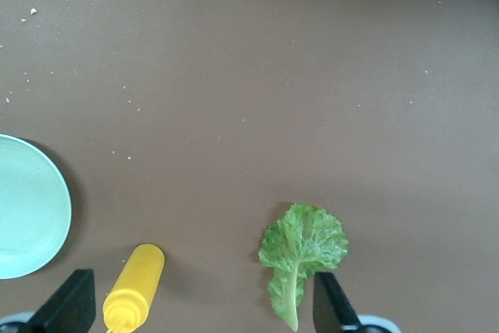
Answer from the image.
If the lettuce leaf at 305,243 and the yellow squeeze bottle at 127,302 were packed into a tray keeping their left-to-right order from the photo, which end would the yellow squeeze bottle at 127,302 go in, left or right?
left

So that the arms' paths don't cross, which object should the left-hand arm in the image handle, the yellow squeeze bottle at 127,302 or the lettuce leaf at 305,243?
the yellow squeeze bottle

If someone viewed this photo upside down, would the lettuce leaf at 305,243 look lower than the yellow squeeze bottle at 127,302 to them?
yes

